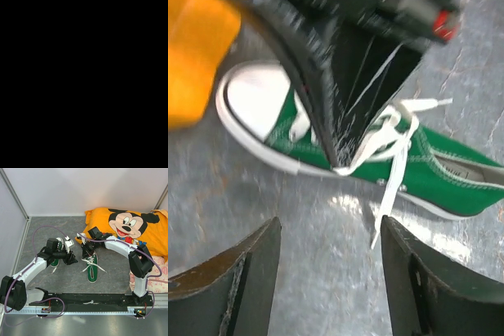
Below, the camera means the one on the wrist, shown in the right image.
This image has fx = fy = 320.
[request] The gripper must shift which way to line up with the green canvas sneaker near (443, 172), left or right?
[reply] Right!
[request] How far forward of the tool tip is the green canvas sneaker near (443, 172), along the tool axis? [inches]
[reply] 3.4 inches forward.
